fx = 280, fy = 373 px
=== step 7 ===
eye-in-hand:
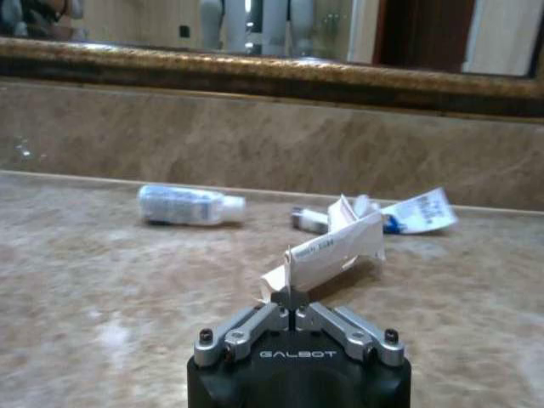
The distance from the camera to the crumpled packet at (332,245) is 26.3 cm.
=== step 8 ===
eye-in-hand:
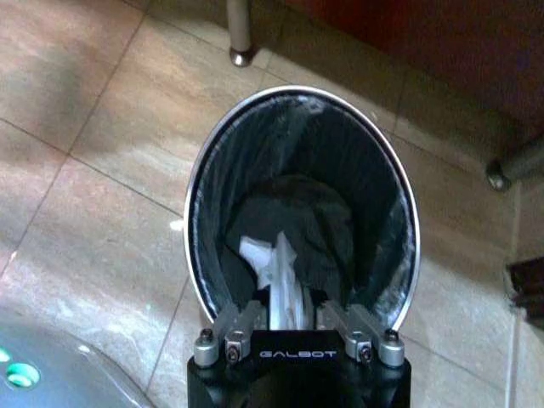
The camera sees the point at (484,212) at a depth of 56.8 cm.
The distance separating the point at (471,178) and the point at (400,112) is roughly 18.0 cm.
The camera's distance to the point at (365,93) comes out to 61.4 cm.
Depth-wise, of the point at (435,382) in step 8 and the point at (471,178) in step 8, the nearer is the point at (435,382) in step 8.
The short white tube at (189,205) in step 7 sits 36.1 cm from the camera.
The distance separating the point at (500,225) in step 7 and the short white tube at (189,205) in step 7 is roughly 49.7 cm.
